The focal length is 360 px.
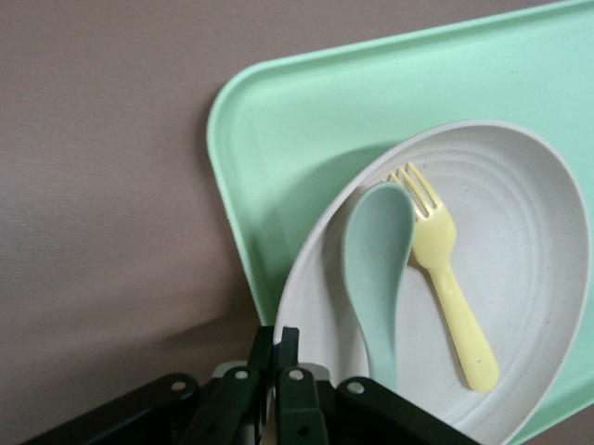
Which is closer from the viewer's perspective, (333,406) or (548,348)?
(333,406)

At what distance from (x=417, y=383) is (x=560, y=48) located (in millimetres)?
212

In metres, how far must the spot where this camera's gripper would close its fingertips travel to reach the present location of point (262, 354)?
0.031

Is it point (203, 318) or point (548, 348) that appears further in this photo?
point (548, 348)

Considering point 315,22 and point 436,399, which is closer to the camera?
point 315,22

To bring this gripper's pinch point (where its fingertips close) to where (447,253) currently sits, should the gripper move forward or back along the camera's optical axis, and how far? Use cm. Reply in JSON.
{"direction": "forward", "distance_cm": 2.0}

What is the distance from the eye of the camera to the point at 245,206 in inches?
6.63

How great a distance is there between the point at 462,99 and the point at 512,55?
1.63 inches

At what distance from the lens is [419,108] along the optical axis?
0.621 ft

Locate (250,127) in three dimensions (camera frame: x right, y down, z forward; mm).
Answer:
(-23, -45, 164)

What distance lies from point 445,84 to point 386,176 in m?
0.069

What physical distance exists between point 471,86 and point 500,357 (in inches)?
6.17

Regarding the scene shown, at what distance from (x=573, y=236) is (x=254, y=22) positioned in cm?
19.7

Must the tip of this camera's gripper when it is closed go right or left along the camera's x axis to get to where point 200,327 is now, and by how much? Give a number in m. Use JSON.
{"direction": "left", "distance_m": 0.038}

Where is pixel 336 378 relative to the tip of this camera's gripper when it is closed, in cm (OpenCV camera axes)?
(2.9, 1.4, 1.5)

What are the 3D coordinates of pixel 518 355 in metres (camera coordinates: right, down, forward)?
(0.129, 0.076, 0.210)

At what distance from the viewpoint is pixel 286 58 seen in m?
0.159

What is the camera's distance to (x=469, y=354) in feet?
0.657

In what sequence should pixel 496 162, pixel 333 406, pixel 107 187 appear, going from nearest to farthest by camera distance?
pixel 333 406
pixel 107 187
pixel 496 162

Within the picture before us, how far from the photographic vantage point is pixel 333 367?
177 millimetres

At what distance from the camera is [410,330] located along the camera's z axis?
197 mm

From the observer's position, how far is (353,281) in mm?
164

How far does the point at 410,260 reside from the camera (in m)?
0.190

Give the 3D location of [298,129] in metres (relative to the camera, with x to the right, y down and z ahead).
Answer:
(-0.001, -0.046, 0.171)

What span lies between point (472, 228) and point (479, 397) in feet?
0.334

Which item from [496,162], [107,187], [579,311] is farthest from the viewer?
[579,311]

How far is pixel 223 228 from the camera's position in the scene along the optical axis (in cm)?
17.2
